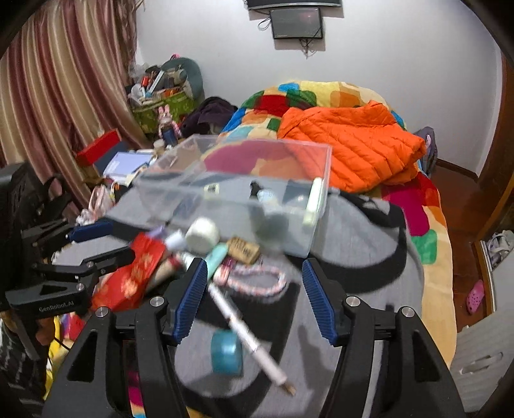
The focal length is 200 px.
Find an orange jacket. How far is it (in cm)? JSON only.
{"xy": [347, 141], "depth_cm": 46.6}
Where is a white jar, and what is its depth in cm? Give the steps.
Location: (202, 236)
Opposite edges: (190, 226), (213, 248)
Span in the image = sqrt((213 - 190)^2 + (248 - 226)^2) = 32 px
Actual span: about 3.7 cm
Distance = focal length * actual span / span in the image = 200 * 3.7 / 32 = 23.1 cm
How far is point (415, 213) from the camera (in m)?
0.394
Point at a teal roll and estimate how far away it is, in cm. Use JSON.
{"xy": [225, 352], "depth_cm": 11.8}
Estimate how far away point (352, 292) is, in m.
0.181
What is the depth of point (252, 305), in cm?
18.4
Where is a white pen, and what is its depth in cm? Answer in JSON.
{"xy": [244, 328], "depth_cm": 15.7}
